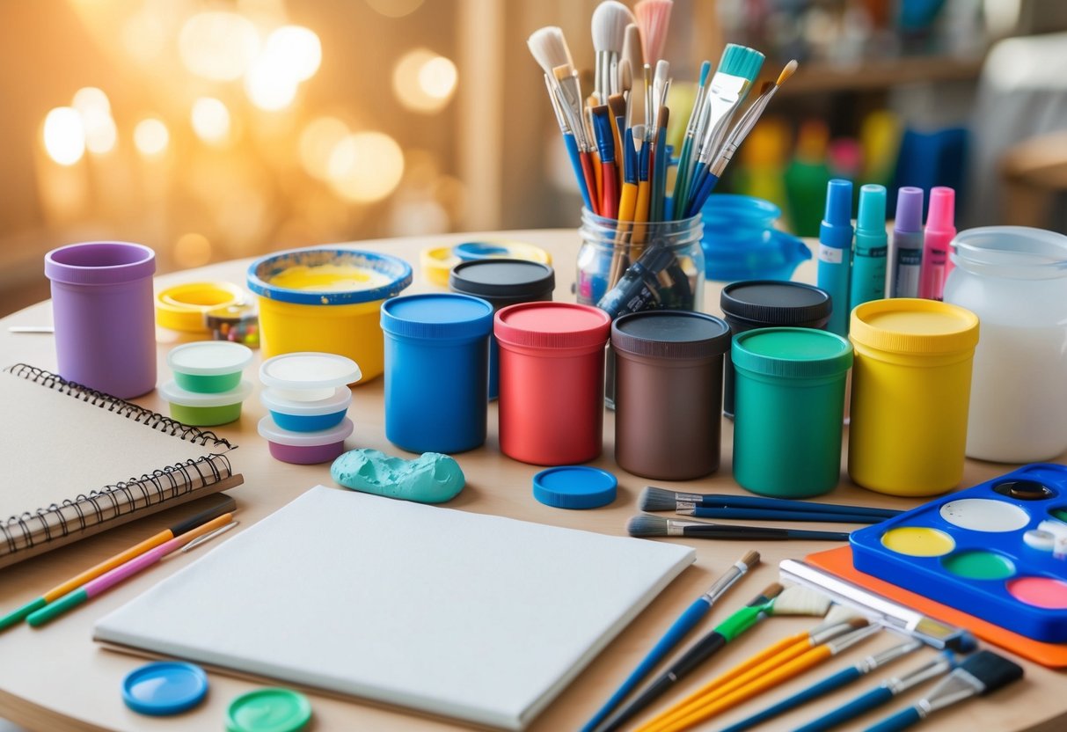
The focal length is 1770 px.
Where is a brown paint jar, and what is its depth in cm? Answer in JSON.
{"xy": [669, 391], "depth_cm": 92.4}
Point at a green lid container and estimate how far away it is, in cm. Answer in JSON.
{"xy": [789, 411], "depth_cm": 90.2}
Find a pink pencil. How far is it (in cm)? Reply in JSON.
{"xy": [121, 572], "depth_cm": 83.2}
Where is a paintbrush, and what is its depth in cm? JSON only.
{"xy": [746, 501], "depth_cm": 90.2}
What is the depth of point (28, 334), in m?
1.145
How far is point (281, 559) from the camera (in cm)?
83.2
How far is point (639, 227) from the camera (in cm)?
100.0
